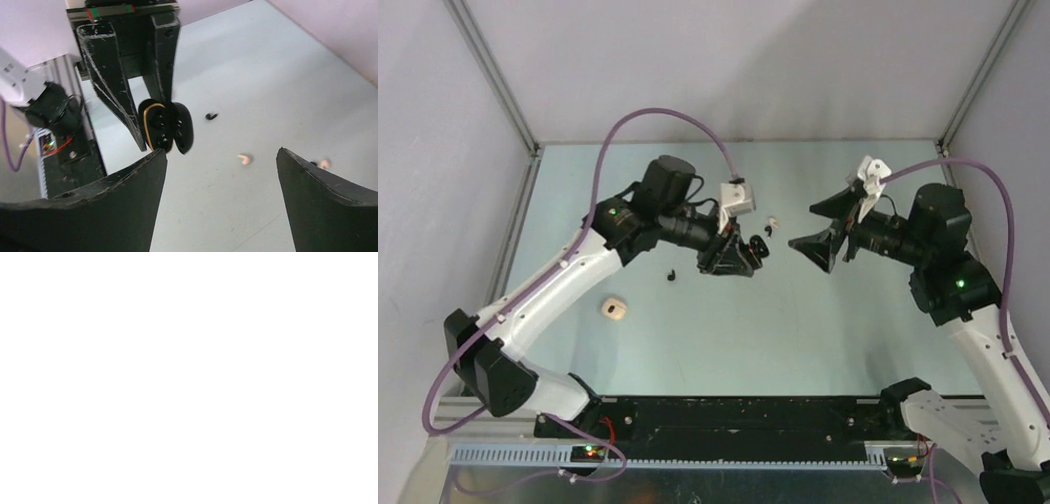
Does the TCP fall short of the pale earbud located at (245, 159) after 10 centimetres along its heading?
Yes.

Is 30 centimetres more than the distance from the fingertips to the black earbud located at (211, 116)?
No.

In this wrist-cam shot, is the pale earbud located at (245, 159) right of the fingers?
Yes.

